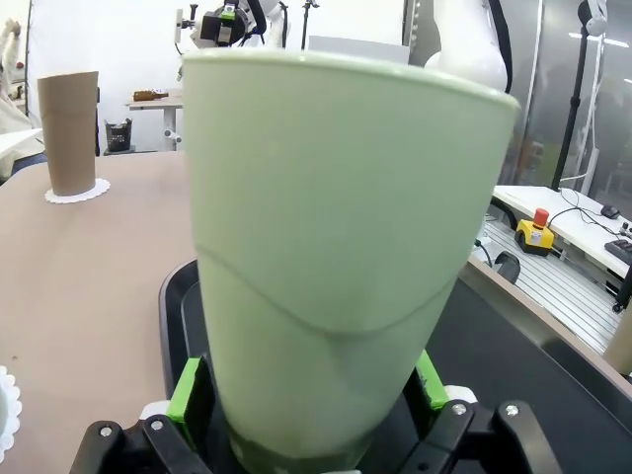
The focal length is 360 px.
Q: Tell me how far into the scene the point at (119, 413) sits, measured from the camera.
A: 5.9 inches
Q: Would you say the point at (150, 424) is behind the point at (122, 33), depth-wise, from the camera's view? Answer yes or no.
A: No
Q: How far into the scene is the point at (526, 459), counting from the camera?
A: 2.7 inches
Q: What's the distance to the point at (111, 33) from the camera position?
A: 84.7 inches
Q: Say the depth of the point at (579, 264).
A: 27.8 inches
